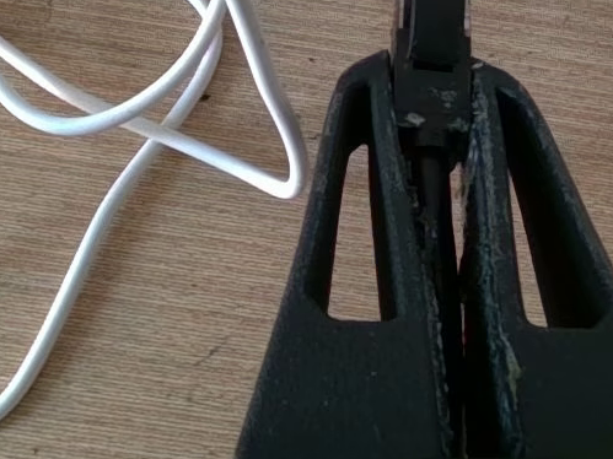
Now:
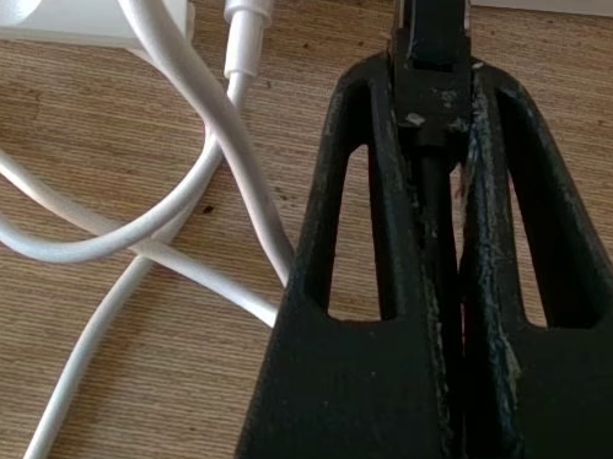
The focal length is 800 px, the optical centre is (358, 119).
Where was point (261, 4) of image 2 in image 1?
out of view
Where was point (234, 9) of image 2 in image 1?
out of view
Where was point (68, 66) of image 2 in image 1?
out of view
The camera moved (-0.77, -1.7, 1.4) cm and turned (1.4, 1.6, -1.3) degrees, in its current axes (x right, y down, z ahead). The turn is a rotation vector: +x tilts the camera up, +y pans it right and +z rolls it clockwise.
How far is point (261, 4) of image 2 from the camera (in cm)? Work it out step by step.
Match in image 1: out of view, so can't triangulate
Estimated depth ≈ 13.0 cm
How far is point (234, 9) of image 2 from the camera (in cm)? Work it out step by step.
Match in image 1: out of view, so can't triangulate
Estimated depth ≈ 12.9 cm
